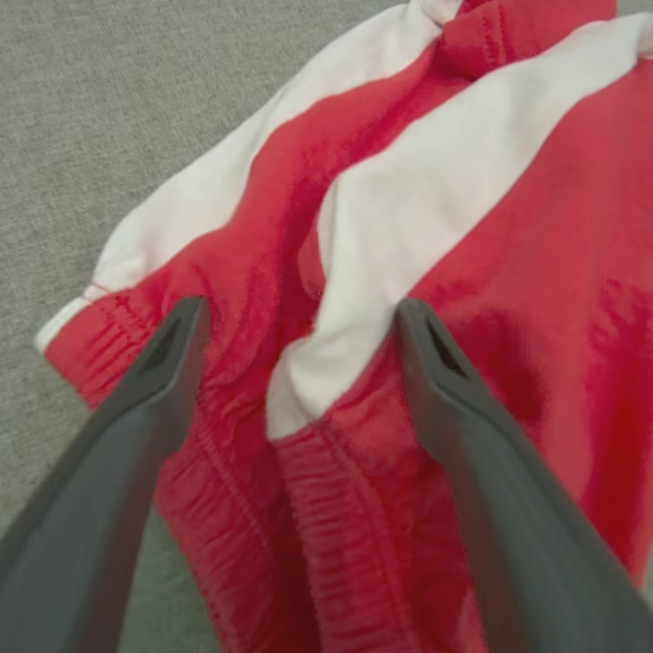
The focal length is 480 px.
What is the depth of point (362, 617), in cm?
9.8
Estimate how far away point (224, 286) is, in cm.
11.5
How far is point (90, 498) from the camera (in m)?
0.06
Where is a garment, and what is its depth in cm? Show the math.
Position in the image: (536, 161)
Opposite edges: (285, 85), (648, 546)
Span in the image = √((648 − 285)² + (546 − 85)²) = 587 px
Actual span ≈ 15.2 cm
Depth = focal length × actual span / span in the image = 480 × 15.2 / 587 = 12.4 cm
